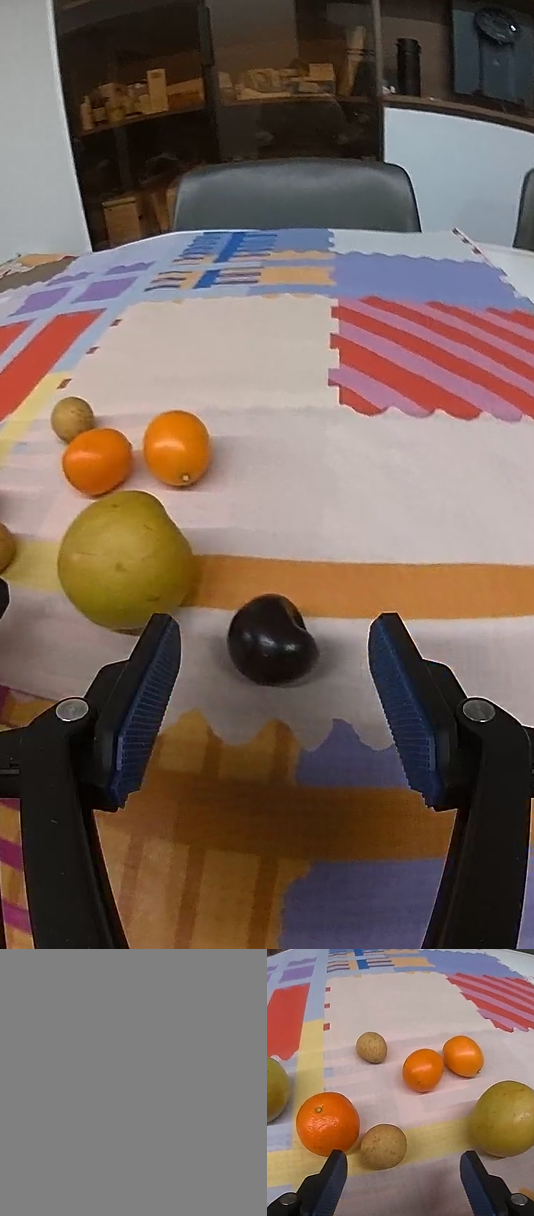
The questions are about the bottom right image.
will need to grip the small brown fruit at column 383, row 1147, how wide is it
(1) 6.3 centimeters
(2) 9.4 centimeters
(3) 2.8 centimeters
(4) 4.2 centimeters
(3)
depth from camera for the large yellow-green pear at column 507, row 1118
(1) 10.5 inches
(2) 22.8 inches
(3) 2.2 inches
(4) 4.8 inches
(4)
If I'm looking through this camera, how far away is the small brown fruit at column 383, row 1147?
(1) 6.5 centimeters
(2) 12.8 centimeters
(2)
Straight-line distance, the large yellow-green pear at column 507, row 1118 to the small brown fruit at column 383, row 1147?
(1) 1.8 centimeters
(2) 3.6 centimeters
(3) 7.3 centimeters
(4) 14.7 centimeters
(3)
